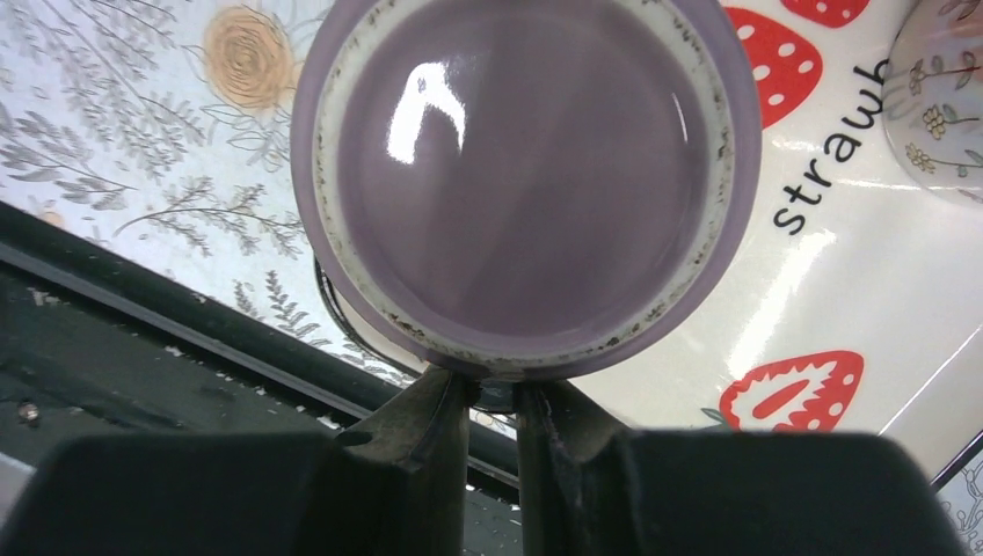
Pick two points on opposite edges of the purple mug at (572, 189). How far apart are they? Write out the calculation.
Physical size ≈ 8.2 cm
Edge pixels: (296, 189), (755, 189)
Size in pixels = 755 - 296 = 459 px
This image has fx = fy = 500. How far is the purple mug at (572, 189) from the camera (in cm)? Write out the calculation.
Distance = focal length * physical size / size in pixels = 500 * 8.2 / 459 = 8.9 cm
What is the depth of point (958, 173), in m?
0.15
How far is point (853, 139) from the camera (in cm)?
17.6
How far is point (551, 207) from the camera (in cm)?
9.1
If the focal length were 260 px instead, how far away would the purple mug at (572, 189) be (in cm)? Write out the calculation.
Distance = focal length * physical size / size in pixels = 260 * 8.2 / 459 = 4.6 cm
